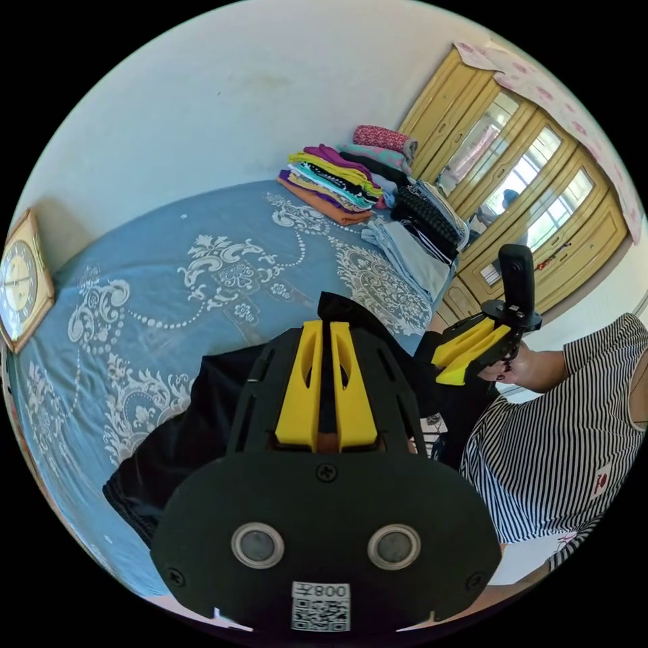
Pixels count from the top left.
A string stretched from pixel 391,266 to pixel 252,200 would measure 0.817 metres.
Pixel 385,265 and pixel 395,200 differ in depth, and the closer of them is pixel 385,265.
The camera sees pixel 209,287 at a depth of 0.543 metres.
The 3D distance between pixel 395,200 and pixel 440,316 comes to 1.570 metres.
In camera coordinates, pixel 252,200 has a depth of 0.810 metres.
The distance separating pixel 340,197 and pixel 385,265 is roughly 0.442 metres.
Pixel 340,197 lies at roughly 0.864 metres from the camera.
